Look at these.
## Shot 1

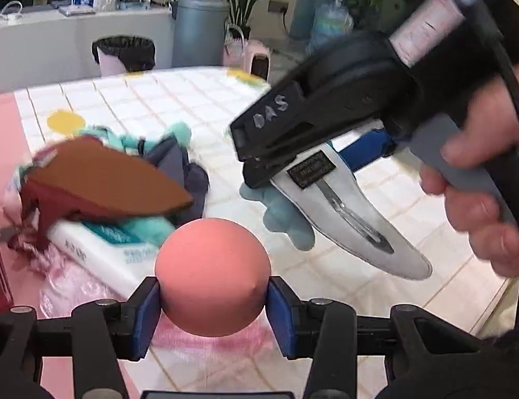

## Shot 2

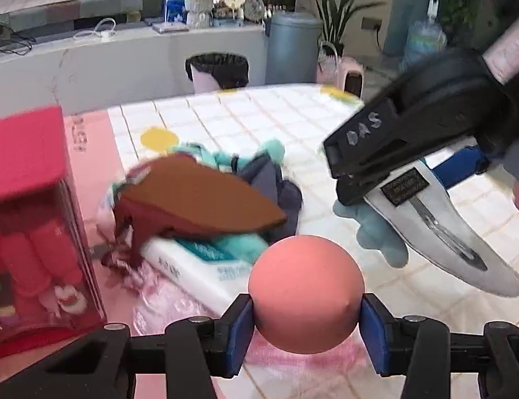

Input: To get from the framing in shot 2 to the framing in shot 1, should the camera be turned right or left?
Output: right
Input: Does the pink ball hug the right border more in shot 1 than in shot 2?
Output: no
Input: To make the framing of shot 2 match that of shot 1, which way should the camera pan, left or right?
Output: right
